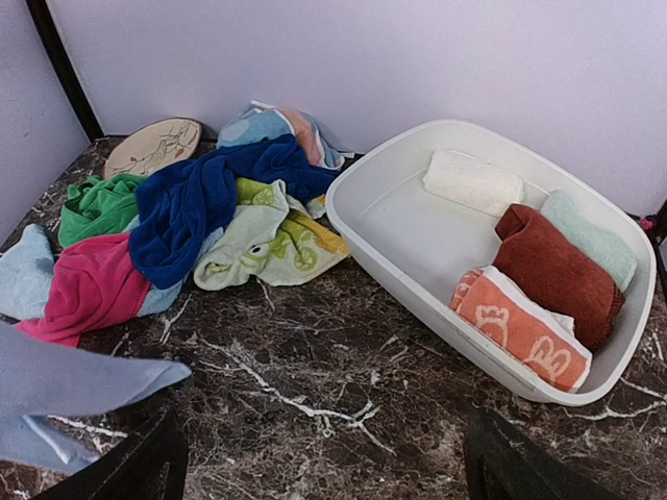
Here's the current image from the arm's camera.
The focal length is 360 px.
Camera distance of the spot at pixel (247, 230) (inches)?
Around 16.5in.
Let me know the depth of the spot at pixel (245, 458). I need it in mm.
Around 286mm.
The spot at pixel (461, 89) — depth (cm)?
Around 43.2cm.
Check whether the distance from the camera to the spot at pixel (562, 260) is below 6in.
No.
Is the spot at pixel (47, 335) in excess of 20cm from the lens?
Yes.
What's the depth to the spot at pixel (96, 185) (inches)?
Around 19.0in.
